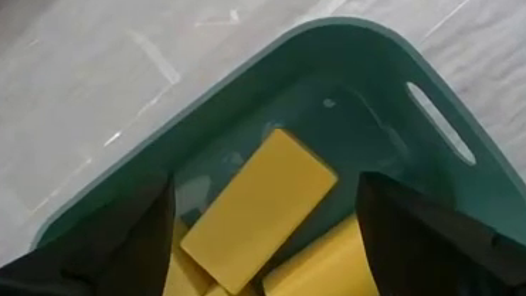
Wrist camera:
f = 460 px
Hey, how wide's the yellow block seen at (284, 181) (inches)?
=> 1.1 in or so.
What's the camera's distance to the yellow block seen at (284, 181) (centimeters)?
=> Maybe 17.1 cm.
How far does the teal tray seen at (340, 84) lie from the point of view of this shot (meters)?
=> 0.194 m.
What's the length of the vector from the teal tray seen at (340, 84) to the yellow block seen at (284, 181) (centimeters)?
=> Straight line: 5.3 cm.
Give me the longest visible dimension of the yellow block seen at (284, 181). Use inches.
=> around 2.4 in
